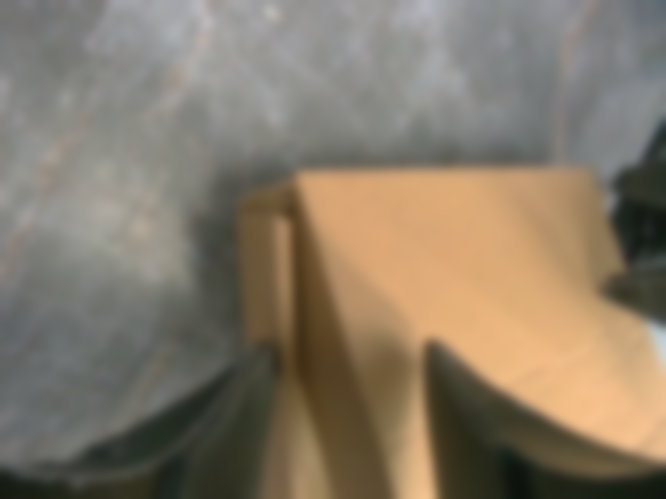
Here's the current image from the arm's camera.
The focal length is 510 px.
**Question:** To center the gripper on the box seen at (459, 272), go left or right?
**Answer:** right

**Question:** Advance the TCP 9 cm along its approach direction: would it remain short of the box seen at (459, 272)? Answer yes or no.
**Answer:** no

